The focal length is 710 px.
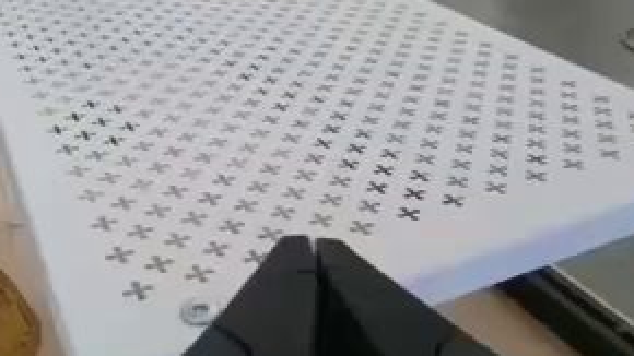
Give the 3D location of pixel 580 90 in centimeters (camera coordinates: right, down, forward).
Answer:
(9.9, -3.4, 27.9)

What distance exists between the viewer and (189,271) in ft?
0.577

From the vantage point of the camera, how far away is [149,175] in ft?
0.713

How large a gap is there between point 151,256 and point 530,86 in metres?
0.169

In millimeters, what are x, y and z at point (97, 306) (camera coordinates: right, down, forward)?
(-52, 30, 163)

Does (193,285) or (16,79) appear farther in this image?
(16,79)

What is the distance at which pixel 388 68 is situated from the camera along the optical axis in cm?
29.2

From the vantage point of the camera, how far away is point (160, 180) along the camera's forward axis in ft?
0.705

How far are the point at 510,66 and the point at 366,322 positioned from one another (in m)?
0.242

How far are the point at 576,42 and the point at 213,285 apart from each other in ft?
10.563

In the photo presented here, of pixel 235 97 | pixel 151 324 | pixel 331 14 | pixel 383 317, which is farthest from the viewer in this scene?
pixel 331 14

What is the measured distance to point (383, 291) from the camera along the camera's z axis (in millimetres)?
86

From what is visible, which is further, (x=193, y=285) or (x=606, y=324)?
(x=606, y=324)

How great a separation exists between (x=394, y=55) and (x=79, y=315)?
0.189 m

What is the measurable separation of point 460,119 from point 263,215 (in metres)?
0.090

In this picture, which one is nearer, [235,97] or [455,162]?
[455,162]

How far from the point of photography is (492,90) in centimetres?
27.4

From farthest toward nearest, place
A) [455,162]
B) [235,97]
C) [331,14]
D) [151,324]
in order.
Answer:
[331,14] → [235,97] → [455,162] → [151,324]

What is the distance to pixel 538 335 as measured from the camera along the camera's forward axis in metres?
0.393

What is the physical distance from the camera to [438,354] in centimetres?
7.0

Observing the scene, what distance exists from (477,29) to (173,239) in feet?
0.685

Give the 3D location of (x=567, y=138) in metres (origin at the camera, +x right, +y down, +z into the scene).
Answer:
(0.081, -0.013, 0.240)

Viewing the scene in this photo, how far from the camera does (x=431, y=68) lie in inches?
11.53
